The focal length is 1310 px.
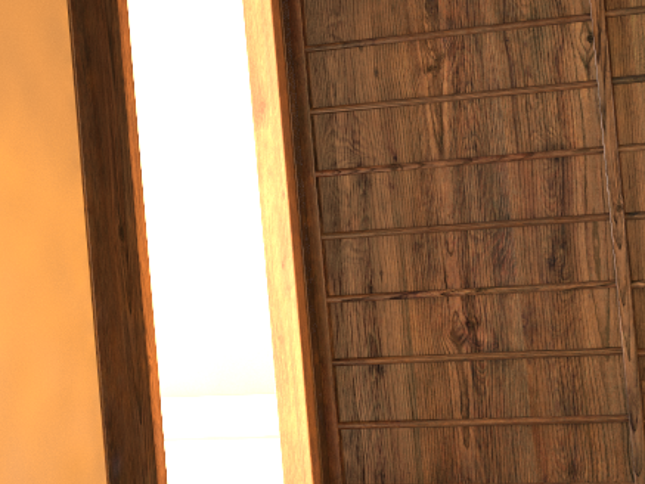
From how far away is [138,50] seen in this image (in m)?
7.32

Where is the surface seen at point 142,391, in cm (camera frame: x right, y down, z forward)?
(-40, 33, 297)

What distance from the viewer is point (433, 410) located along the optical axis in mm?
3967

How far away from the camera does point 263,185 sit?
3930 millimetres

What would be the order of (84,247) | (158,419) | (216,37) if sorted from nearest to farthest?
(84,247)
(158,419)
(216,37)

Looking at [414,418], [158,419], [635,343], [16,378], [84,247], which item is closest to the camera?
[16,378]

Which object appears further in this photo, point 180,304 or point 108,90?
point 180,304

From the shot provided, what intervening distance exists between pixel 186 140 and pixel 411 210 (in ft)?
11.5

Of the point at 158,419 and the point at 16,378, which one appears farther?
the point at 158,419

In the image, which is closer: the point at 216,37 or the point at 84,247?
the point at 84,247

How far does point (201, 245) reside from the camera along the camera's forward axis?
7.29m

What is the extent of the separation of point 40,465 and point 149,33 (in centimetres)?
498

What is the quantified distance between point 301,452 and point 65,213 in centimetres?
150

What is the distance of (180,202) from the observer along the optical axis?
7310 millimetres

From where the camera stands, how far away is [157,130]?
7318 millimetres

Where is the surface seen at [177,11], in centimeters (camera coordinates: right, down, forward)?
(-80, -128, 721)

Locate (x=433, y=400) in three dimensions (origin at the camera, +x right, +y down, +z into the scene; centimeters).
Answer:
(33, 47, 396)

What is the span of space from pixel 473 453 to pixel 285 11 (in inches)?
56.7

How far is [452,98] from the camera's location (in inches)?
151

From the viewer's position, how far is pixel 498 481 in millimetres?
3920

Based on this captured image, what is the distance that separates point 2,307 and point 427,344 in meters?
1.74

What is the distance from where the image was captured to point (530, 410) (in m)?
3.87

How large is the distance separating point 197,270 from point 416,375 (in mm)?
3491
